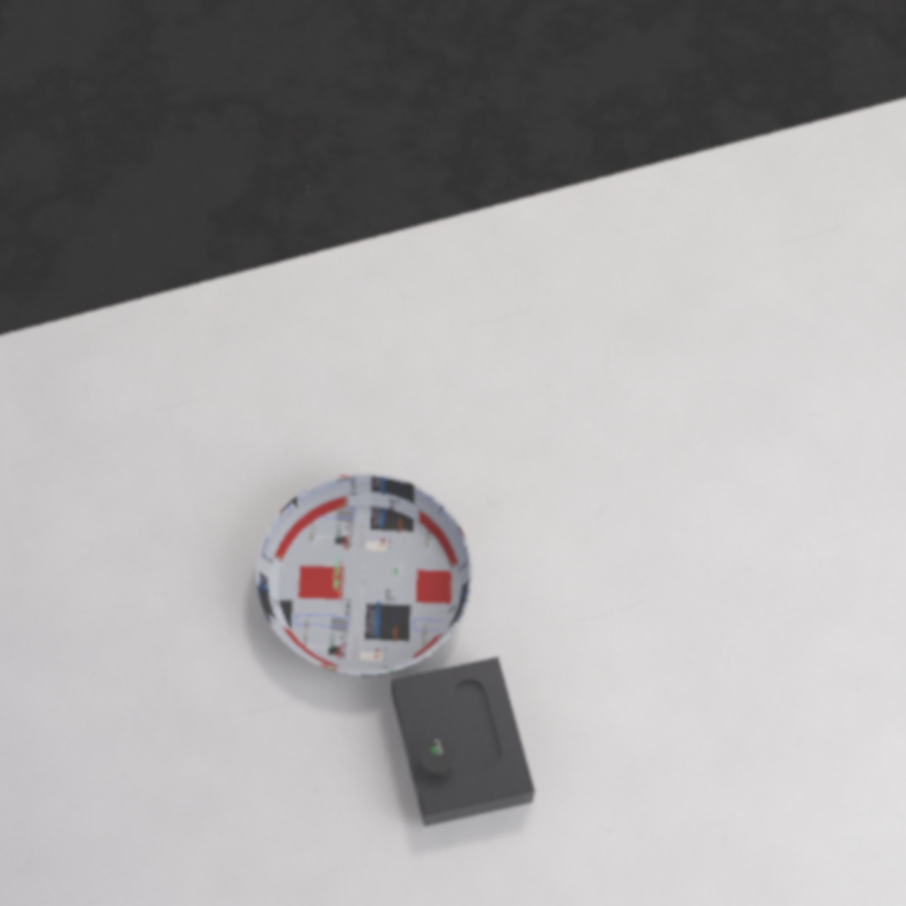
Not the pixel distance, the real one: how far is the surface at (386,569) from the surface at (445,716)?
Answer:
115 mm.
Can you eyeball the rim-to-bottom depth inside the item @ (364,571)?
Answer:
24 mm.
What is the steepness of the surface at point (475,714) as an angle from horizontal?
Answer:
0 degrees.
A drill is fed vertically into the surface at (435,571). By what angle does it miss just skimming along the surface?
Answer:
90 degrees.
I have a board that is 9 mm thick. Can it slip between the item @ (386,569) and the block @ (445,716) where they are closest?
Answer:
No.
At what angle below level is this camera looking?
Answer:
64 degrees.
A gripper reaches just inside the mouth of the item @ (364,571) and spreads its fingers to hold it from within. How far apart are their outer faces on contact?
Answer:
134 mm.
